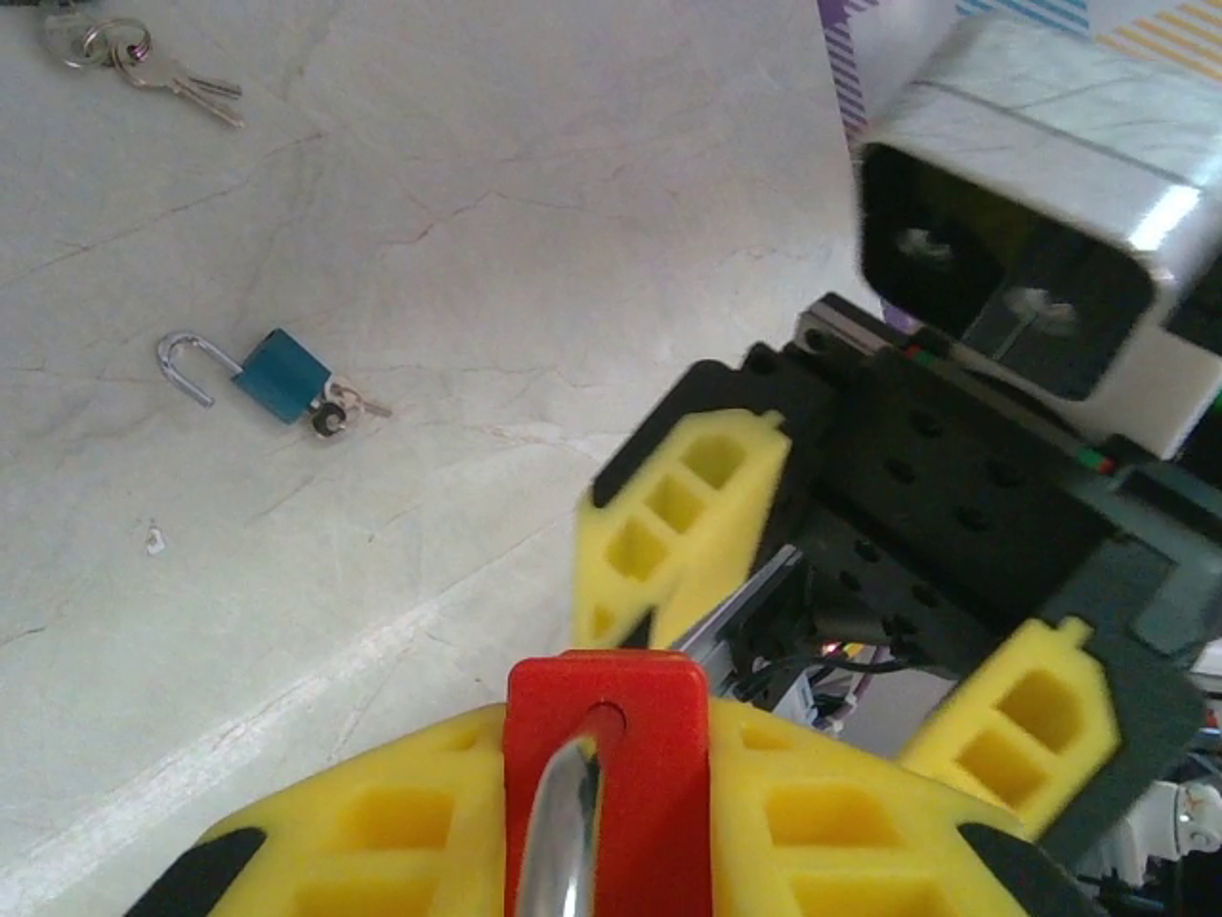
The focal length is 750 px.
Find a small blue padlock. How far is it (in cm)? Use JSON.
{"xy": [281, 373], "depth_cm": 26.0}
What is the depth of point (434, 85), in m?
0.324
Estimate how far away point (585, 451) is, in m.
0.381
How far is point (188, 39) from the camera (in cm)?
25.2
